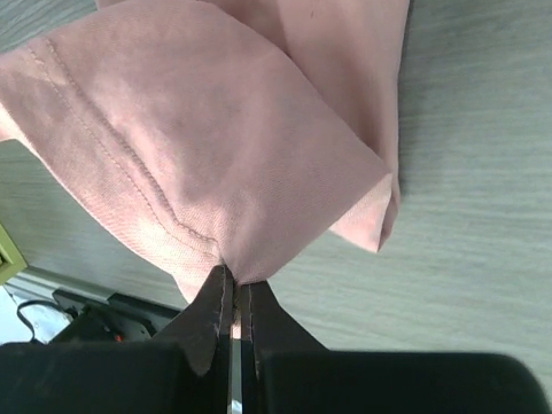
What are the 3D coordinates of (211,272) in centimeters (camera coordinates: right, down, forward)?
(-2.0, 2.0, 13.6)

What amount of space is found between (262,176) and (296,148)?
1.8 centimetres

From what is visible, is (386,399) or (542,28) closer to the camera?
(386,399)

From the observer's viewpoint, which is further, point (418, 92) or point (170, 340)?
point (418, 92)

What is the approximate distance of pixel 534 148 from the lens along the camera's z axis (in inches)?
7.16

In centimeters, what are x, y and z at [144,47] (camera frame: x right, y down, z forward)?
(-4.8, -5.7, 16.0)

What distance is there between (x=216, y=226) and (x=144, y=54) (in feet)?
0.231

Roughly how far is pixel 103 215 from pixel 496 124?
155 millimetres

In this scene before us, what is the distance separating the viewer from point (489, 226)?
8.27 inches

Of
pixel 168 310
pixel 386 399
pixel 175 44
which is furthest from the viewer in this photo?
pixel 168 310

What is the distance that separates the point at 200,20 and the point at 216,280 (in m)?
0.107

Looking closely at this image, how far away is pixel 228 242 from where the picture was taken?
0.437 feet

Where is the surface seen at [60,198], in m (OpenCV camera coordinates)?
(-0.212, -0.008, 0.427)

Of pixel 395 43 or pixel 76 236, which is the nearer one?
pixel 395 43

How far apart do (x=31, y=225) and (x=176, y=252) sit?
0.438 meters

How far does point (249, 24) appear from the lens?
20.6 centimetres

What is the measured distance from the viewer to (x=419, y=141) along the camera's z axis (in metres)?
0.205

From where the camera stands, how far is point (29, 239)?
0.538 meters

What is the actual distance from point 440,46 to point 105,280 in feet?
1.381

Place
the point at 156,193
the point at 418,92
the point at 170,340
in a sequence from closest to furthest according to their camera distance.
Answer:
the point at 170,340
the point at 156,193
the point at 418,92

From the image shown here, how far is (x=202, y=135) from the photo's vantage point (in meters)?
0.148

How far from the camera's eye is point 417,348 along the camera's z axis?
28.1 cm

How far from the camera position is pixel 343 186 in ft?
0.487
